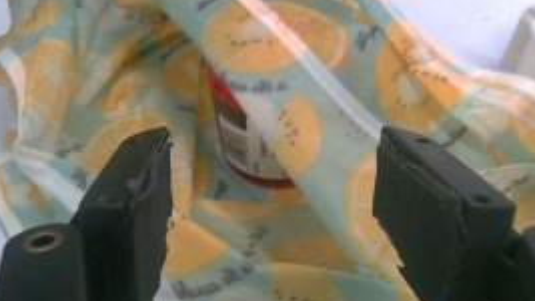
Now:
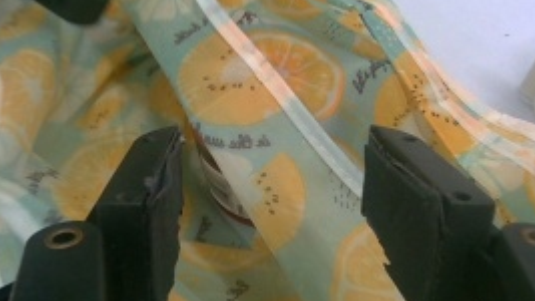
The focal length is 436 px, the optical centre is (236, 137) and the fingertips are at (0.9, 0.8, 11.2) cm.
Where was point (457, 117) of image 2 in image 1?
[445, 74]
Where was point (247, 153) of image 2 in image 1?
[268, 95]
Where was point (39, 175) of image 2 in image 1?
[64, 151]
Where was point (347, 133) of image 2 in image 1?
[354, 82]
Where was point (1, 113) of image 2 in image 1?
[25, 94]
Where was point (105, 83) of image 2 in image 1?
[120, 68]
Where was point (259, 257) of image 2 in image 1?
[276, 207]
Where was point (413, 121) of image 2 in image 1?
[407, 78]
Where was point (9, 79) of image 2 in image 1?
[30, 65]
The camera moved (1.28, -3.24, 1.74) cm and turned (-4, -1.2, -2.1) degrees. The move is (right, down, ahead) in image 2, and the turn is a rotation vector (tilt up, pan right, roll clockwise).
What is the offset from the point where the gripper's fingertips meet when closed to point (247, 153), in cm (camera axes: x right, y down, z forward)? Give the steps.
Match in image 1: (268, 95)
Lens distortion: small
With the camera's turn undone = (268, 95) rotated by (4, 1.2, 2.1) degrees = (280, 65)
Disparity in y = 65 - 153 = -88 px
Pixels from centre = 65 - 137 = -72 px
Depth = (focal length × move down - pixels from centre × move ahead) / disparity = (436 × (-3.24) - (-72) × 1.74) / (-88) = (-1412.64 - (-125.28)) / (-88) = -1287.36 / (-88) = 14.6 cm
Right of the camera = (x - centre x) × depth / focal length = (247 - 236) × 14.6 / 436 = 0.4 cm
Down from the camera = (y - centre y) × depth / focal length = (153 - 137) × 14.6 / 436 = 0.5 cm
Offset = (right, down, depth) - fingertips = (0.4, 0.5, 14.6) - (0.9, 0.8, 11.2) = (-0.5, -0.3, 3.4) cm
If I closed now, would that point be between the fingertips? no
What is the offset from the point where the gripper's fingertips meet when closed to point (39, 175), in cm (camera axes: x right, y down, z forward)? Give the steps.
Match in image 1: (64, 151)
Lens distortion: small
With the camera's turn undone = (64, 151) rotated by (4, 1.2, 2.1) degrees = (75, 114)
Disparity in y = 114 - 175 = -61 px
Pixels from centre = 114 - 137 = -23 px
Depth = (focal length × move down - pixels from centre × move ahead) / disparity = (436 × (-3.24) - (-23) × 1.74) / (-61) = (-1412.64 - (-40.02)) / (-61) = -1372.62 / (-61) = 22.5 cm
Right of the camera = (x - centre x) × depth / focal length = (39 - 236) × 22.5 / 436 = -10.2 cm
Down from the camera = (y - centre y) × depth / focal length = (175 - 137) × 22.5 / 436 = 2.0 cm
Offset = (right, down, depth) - fingertips = (-10.2, 2.0, 22.5) - (0.9, 0.8, 11.2) = (-11.1, 1.2, 11.3) cm
If I closed now, would that point be between the fingertips? no
